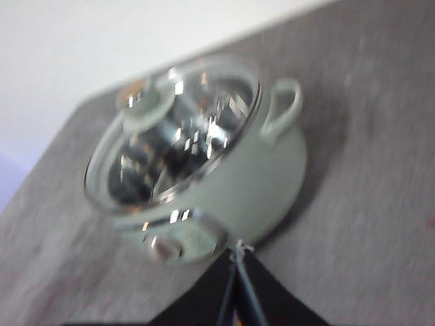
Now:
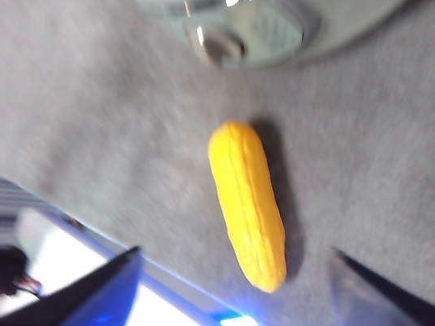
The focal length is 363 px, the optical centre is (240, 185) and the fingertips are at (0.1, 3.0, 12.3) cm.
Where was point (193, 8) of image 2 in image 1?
[150, 225]
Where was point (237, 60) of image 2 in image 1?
[176, 258]
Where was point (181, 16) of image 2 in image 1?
[142, 230]
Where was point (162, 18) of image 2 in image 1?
[130, 232]
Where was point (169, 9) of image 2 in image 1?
[135, 226]
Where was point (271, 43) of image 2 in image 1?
[198, 247]
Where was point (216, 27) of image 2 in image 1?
[164, 236]
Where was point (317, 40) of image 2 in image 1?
[227, 246]
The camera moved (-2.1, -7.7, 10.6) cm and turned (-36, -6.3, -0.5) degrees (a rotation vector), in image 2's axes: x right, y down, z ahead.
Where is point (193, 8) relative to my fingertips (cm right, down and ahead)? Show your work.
Match in image 1: (150, 225)
Lens distortion: small
Corrected for the turn = (150, 225) rotated by (36, 6.3, 0.5) degrees = (184, -21)
Parallax in y = -21 − 8 = -29 px
Pixels from centre = -21 − 185 = -206 px
Depth = (focal length × move down − pixels from centre × move ahead) ÷ parallax = (363 × (-7.7) − (-206) × 10.6) ÷ (-29) = (-2795.1 − (-2183.6)) ÷ (-29) = -611.5 ÷ (-29) = 21.1 cm
Right of the camera = (x − centre x) × depth ÷ focal length = (193 − 240) × 21.1 ÷ 363 = -2.7 cm
Down from the camera = (y − centre y) × depth ÷ focal length = (8 − 185) × 21.1 ÷ 363 = -10.3 cm
Offset = (right, down, depth) − fingertips = (-2.7, -10.3, 21.1) − (0.1, 3.0, 12.3) = (-2.8, -13.3, 8.8) cm
Between the fingers? no
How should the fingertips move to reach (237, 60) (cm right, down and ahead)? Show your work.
Match in image 1: (176, 258)
Lens distortion: small
Corrected for the turn = (176, 258) rotated by (36, 6.3, 0.5) degrees = (215, 19)
Parallax in y = 19 − 60 = -41 px
Pixels from centre = 19 − 185 = -166 px
Depth = (focal length × move down − pixels from centre × move ahead) ÷ parallax = (363 × (-7.7) − (-166) × 10.6) ÷ (-41) = (-2795.1 − (-1759.6)) ÷ (-41) = -1035.5 ÷ (-41) = 25.3 cm
Right of the camera = (x − centre x) × depth ÷ focal length = (237 − 240) × 25.3 ÷ 363 = -0.2 cm
Down from the camera = (y − centre y) × depth ÷ focal length = (60 − 185) × 25.3 ÷ 363 = -8.7 cm
Offset = (right, down, depth) − fingertips = (-0.2, -8.7, 25.3) − (0.1, 3.0, 12.3) = (-0.3, -11.7, 13.0) cm
Between the fingers? no
